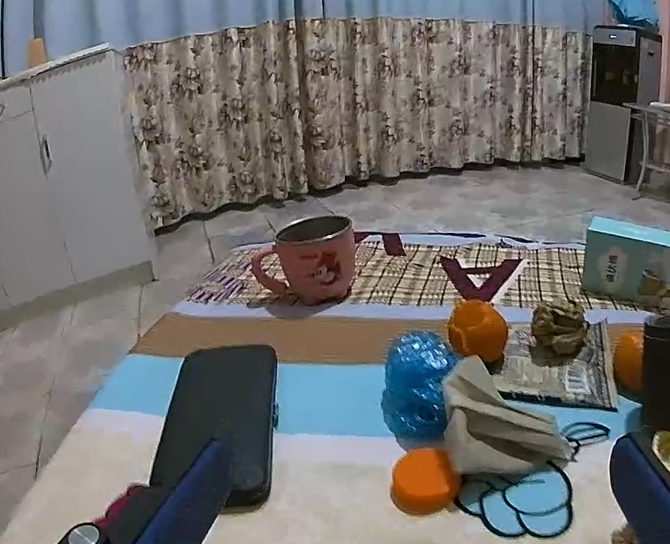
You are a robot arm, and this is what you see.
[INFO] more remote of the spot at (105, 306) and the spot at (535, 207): spot at (535, 207)
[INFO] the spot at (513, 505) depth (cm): 23
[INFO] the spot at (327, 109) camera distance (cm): 235
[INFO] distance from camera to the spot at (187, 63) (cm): 205
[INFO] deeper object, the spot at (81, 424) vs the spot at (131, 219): spot at (131, 219)
